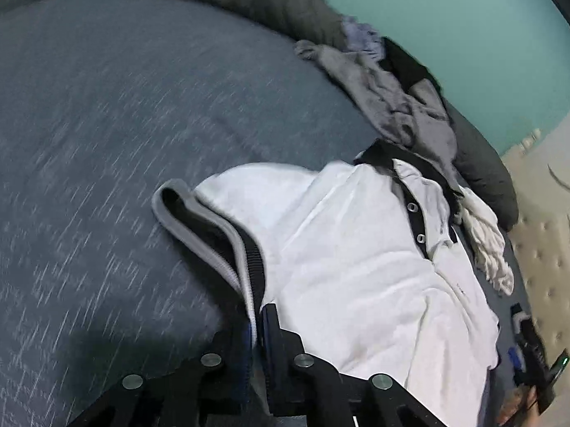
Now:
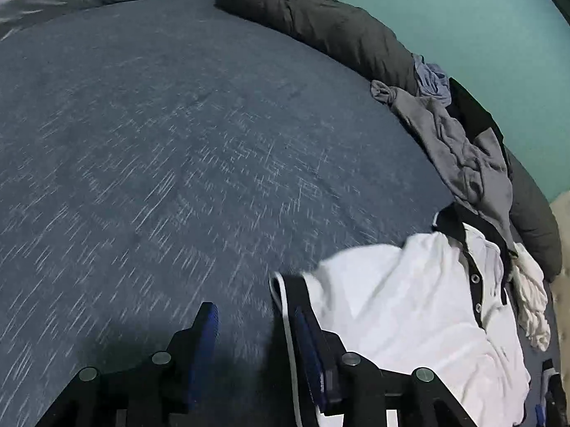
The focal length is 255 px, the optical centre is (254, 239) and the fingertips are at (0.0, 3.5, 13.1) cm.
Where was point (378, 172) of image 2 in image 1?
[288, 112]
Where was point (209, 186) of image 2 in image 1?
[96, 130]
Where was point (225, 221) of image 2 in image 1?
[105, 154]
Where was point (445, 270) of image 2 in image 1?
[375, 197]
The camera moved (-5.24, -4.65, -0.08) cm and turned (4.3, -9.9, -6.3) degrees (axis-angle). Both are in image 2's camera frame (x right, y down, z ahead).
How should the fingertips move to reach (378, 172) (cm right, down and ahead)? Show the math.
Match in image 1: (288, 112)
Lens distortion: too large to triangulate
Depth ≈ 29.8 cm
Right of the camera ≈ 16.3 cm
Down from the camera ≈ -8.8 cm
From the fingertips = (right, down, depth) − fingertips = (16.3, -8.8, 29.8) − (0.0, 3.5, 13.1) = (16.3, -12.3, 16.7) cm
Is that point where the fingertips would close? no
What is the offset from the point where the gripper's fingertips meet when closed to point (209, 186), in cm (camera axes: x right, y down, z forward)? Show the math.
Match in image 1: (96, 130)
Lens distortion: too large to triangulate
Depth ≈ 18.7 cm
Right of the camera ≈ -3.4 cm
Down from the camera ≈ -4.0 cm
From the fingertips = (right, down, depth) − fingertips = (-3.4, -4.0, 18.7) − (0.0, 3.5, 13.1) = (-3.4, -7.5, 5.6) cm
Is that point where the fingertips would close? no
